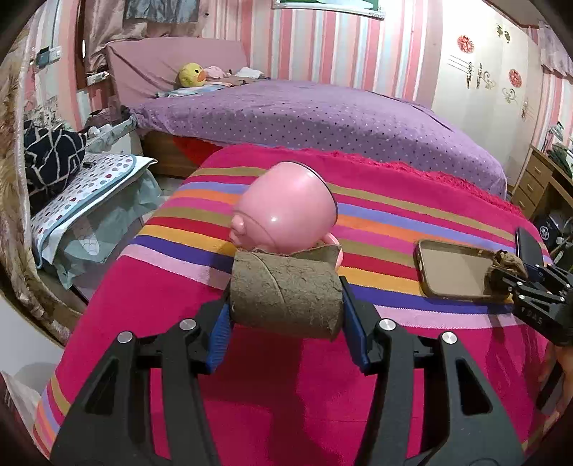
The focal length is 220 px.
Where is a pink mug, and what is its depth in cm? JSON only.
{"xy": [287, 211], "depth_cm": 16.3}
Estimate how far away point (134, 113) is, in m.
0.925
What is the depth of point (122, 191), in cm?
44.5
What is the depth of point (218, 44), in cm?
167.7
